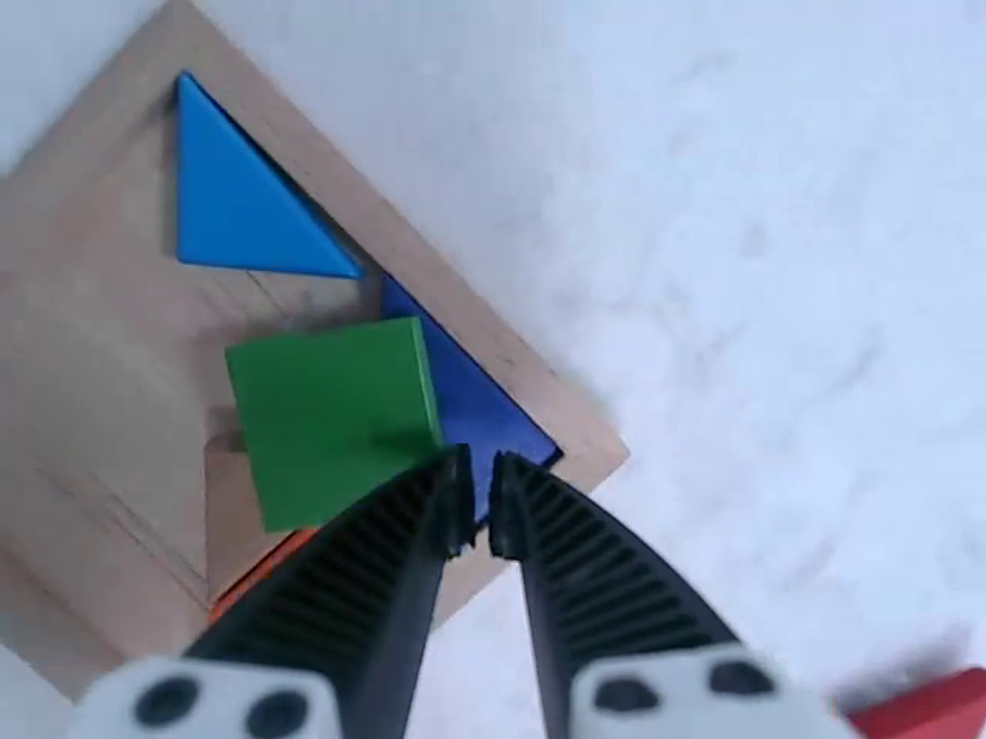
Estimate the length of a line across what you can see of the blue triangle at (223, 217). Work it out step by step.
Physical size: about 2.5 cm
Endpoints: (178, 260), (278, 168)
Size in pixels = sqrt((278 - 178)^2 + (260 - 168)^2) = 136 px
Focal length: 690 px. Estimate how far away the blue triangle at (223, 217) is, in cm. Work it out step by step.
Depth = focal length * physical size / size in pixels = 690 * 2.5 / 136 = 12.7 cm
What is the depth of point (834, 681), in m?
0.16
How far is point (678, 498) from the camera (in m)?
0.15
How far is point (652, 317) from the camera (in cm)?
14.3
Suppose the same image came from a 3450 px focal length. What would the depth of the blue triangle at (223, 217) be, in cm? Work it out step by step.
Depth = focal length * physical size / size in pixels = 3450 * 2.5 / 136 = 63.4 cm
